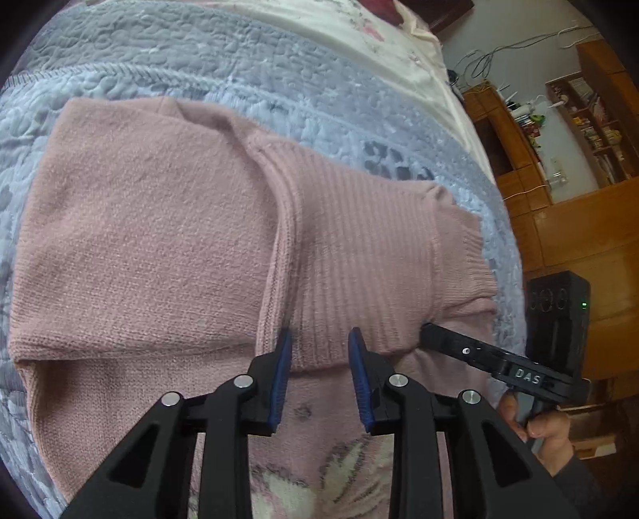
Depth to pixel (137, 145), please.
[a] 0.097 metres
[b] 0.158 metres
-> a
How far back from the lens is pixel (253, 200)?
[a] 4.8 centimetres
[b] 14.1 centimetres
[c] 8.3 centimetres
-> b
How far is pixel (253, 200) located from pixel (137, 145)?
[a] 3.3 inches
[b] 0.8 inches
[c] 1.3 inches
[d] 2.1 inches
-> a
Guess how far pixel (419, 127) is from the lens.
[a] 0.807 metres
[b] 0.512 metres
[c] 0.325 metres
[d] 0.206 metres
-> c
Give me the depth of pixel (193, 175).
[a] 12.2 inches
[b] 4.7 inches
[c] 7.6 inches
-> b
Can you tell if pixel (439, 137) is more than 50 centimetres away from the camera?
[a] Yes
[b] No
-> b
